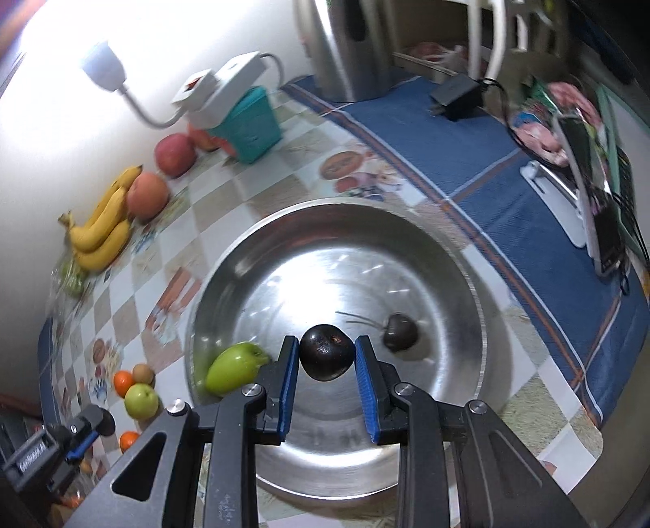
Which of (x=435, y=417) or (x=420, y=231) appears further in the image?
(x=420, y=231)

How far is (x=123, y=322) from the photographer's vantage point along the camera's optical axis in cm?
26.2

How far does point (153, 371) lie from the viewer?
223 millimetres

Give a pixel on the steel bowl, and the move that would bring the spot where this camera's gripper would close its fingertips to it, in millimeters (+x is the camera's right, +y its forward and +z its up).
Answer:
(467, 284), offset (97, 22, 33)

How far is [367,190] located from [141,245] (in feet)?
1.085

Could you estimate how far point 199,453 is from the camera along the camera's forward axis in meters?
0.062

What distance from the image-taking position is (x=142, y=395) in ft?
0.608

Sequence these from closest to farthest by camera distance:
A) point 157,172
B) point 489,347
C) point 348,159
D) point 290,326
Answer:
point 489,347 < point 290,326 < point 348,159 < point 157,172

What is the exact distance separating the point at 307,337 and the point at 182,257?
0.743 ft

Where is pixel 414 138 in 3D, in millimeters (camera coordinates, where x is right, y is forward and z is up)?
(110, 252, 170)

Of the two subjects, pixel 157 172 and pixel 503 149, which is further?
pixel 157 172

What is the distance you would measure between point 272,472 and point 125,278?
331 mm

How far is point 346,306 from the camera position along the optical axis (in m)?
0.200

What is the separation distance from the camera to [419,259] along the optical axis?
18.5cm

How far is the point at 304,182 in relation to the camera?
0.260 metres

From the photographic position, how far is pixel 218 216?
274mm

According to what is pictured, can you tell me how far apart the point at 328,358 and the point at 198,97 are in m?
0.265

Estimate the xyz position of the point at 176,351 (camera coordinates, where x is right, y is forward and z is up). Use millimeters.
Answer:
(-157, 225, -76)
